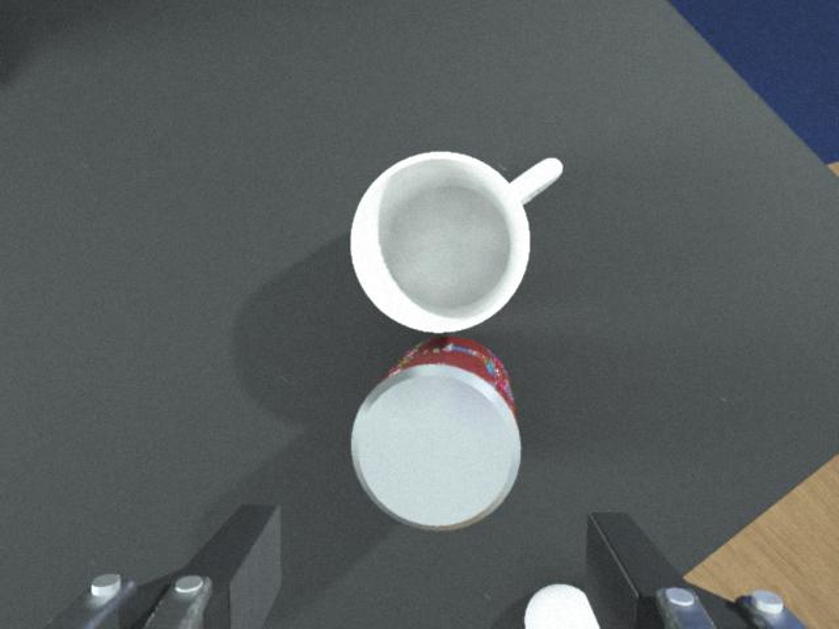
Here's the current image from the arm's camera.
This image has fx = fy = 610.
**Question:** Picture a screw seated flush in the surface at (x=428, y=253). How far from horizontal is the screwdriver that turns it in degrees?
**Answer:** 90

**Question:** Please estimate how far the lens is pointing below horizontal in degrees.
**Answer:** 82

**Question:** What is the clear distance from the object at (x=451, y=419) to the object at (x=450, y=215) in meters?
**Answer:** 0.011

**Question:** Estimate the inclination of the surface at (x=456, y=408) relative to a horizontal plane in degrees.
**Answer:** 0

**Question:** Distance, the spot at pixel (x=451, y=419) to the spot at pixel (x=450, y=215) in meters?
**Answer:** 0.138

